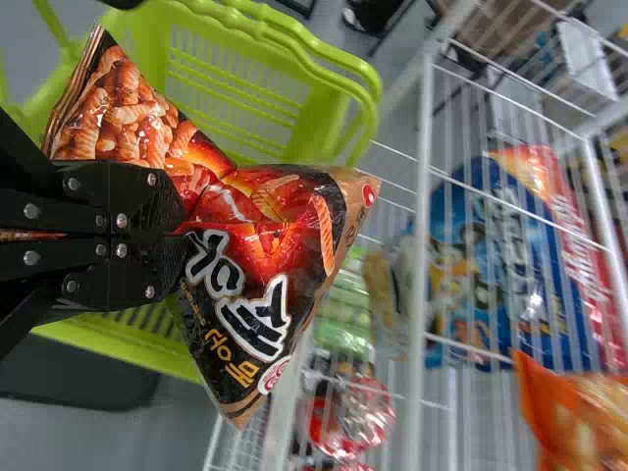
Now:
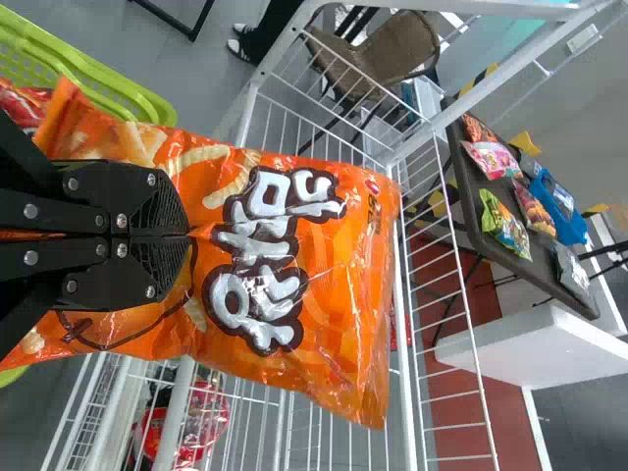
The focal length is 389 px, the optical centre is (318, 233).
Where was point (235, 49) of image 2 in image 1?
[351, 21]
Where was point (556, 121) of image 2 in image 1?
out of view
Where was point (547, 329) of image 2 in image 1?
out of view
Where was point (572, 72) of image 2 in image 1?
out of view
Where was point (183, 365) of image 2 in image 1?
[410, 394]
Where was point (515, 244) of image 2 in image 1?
out of view
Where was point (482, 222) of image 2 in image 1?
out of view
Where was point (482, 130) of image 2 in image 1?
out of view
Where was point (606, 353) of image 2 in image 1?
out of view
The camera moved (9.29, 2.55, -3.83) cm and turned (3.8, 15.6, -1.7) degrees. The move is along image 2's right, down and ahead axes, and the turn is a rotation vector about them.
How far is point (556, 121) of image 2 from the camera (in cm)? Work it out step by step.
Match in image 1: out of view, so can't triangulate
Depth ≈ 172.8 cm
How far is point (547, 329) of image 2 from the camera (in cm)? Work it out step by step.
Match in image 1: out of view, so can't triangulate
Depth ≈ 152.0 cm
